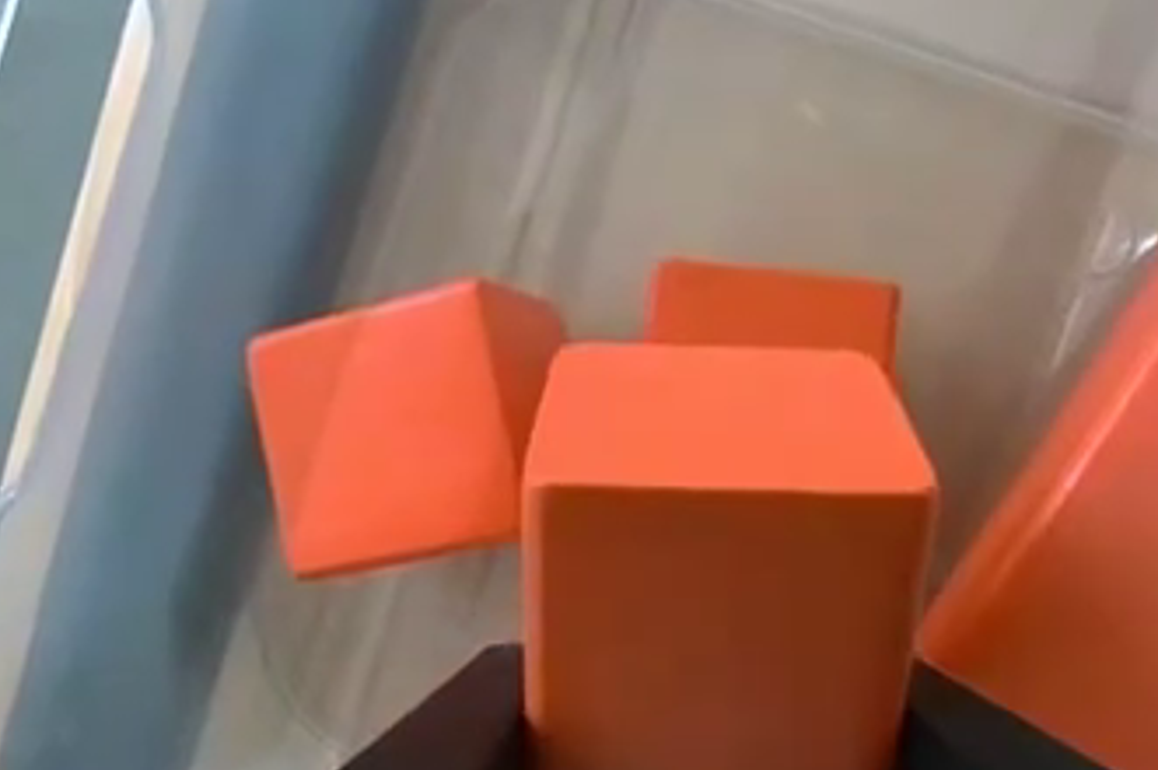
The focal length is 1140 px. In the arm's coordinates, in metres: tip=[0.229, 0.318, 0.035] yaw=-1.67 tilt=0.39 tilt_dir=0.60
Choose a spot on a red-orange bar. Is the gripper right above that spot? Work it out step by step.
Red-orange bar: pixel (722, 659)
Where the gripper would land: (728, 708)
Offset right in the image: about 0.004 m
Offset up in the image: about 0.009 m
Image right, in the arm's axes = (cos(yaw), sin(yaw)) = (cos(-1.67), sin(-1.67)) = (-0.099, -0.995)
Image up, in the arm's axes = (-sin(yaw), cos(yaw)) = (0.995, -0.099)
Move = offset right * image right + offset up * image up = 0.004 * (-0.099, -0.995) + 0.009 * (0.995, -0.099) = (0.009, -0.005) m
Target = tip + move = (0.229, 0.318) + (0.009, -0.005) = (0.238, 0.313) m
Distance to move = sqrt(0.009^2 + (-0.005)^2) = 0.010 m
Lined up (within 0.02 m)? 0.010 < 0.02, so yes
